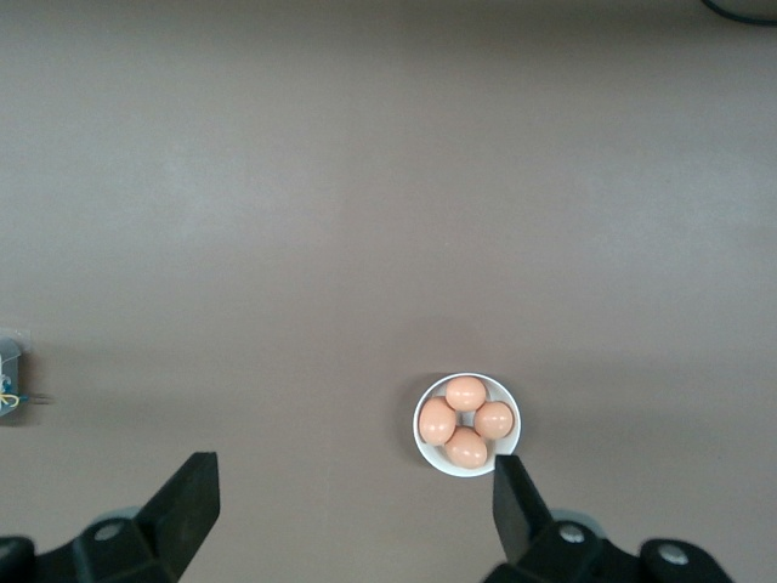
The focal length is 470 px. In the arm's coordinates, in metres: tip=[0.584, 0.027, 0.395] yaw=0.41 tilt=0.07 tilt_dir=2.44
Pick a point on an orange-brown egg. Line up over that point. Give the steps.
Orange-brown egg: at (465, 450)
Spot straight below the gripper: (389, 326)
Gap right in the image ≈ 0.082 m
Gap up in the image ≈ -0.128 m
Image right, in the arm's axes = (cos(yaw), sin(yaw)) = (cos(0.41), sin(0.41)) = (0.917, 0.399)
Image up, in the arm's axes = (-sin(yaw), cos(yaw)) = (-0.399, 0.917)
Move = gap right × image right + gap up × image up = 0.082 × (0.917, 0.399) + (-0.128) × (-0.399, 0.917) = (0.126, -0.085) m
New position = tip + move = (0.584, 0.027) + (0.126, -0.085) = (0.710, -0.058) m
Distance to move = √(0.126² + (-0.085)²) = 0.152 m
Lined up before the move (within 0.02 m)? 0.152 ≥ 0.02, so no
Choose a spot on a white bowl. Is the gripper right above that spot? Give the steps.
White bowl: at (435, 454)
Spot straight below the gripper: (389, 326)
Gap right in the image ≈ 0.050 m
Gap up in the image ≈ -0.142 m
Image right, in the arm's axes = (cos(yaw), sin(yaw)) = (cos(0.41), sin(0.41)) = (0.917, 0.399)
Image up, in the arm's axes = (-sin(yaw), cos(yaw)) = (-0.399, 0.917)
Move = gap right × image right + gap up × image up = 0.050 × (0.917, 0.399) + (-0.142) × (-0.399, 0.917) = (0.103, -0.110) m
New position = tip + move = (0.584, 0.027) + (0.103, -0.110) = (0.687, -0.083) m
Distance to move = √(0.103² + (-0.110)²) = 0.151 m
Lined up (within 0.02 m)? 0.151 ≥ 0.02, so no
